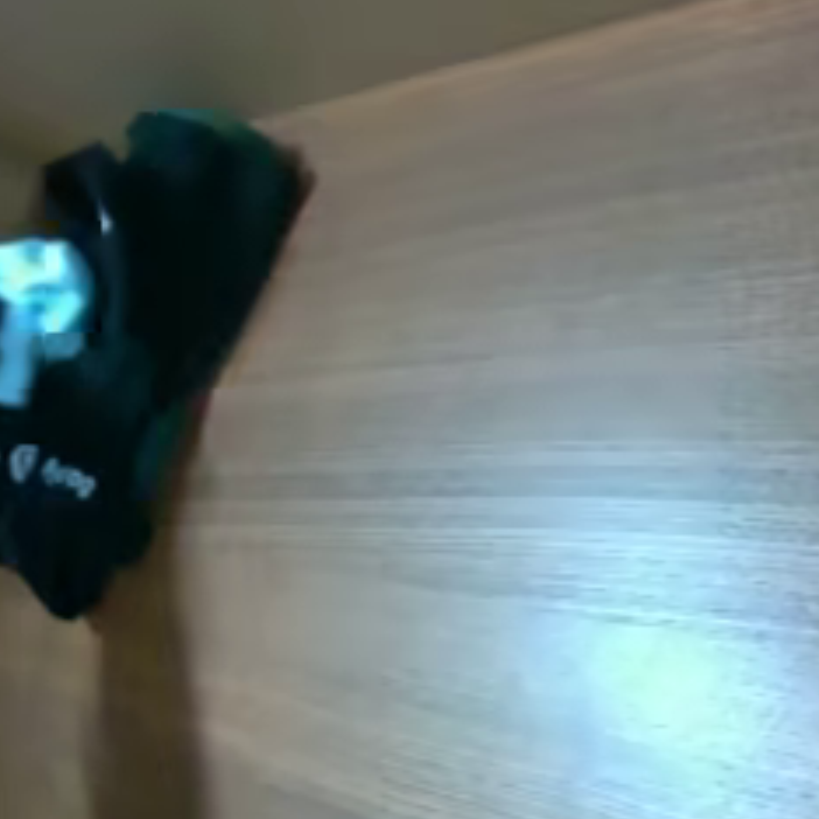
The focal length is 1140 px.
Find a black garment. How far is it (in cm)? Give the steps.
Position in the image: (169, 215)
Edge pixels: (4, 565), (204, 118)
Apparent size = √((204 − 4)² + (565 − 118)²) = 490 px
Real size ≈ 28.5 cm
Depth = focal length × real size / apparent size = 1140 × 28.5 / 490 = 66.3 cm
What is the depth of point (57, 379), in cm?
65.7
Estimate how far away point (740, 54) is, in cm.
47.8
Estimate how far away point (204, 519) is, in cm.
62.3
